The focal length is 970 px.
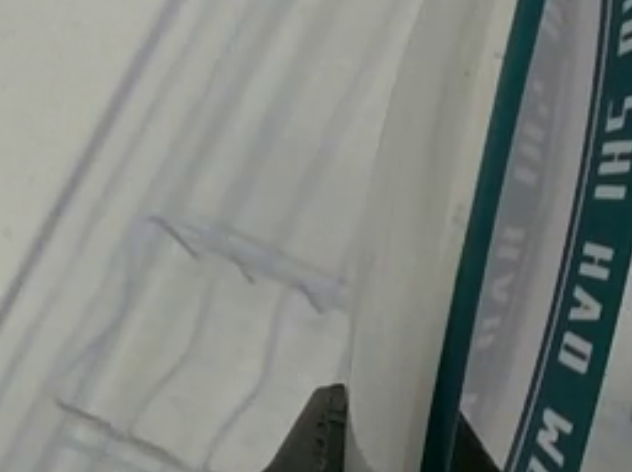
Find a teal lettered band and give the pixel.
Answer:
[630,72]

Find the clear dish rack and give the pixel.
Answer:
(205, 281)

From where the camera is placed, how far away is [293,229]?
46.7 centimetres

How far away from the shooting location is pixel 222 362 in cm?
45.2

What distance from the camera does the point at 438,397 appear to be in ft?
0.317

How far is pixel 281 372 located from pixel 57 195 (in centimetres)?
13.6

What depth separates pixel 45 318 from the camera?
1.497 ft

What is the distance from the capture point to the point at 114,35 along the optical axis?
1.606 ft

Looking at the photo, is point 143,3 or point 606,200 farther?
point 143,3

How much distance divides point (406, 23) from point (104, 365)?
0.224 metres

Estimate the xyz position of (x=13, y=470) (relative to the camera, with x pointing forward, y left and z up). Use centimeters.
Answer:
(44.0, 13.5, -10.5)

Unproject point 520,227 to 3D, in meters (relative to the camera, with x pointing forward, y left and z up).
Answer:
(0.185, -0.040, 0.002)

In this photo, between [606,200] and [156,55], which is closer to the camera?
[606,200]

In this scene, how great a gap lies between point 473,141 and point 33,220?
0.400 metres

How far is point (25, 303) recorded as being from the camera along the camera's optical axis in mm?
458

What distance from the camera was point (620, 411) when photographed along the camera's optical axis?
17.61 inches

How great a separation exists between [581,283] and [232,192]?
0.301 metres

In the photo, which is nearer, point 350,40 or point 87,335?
point 87,335

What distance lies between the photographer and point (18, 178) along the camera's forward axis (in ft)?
1.548
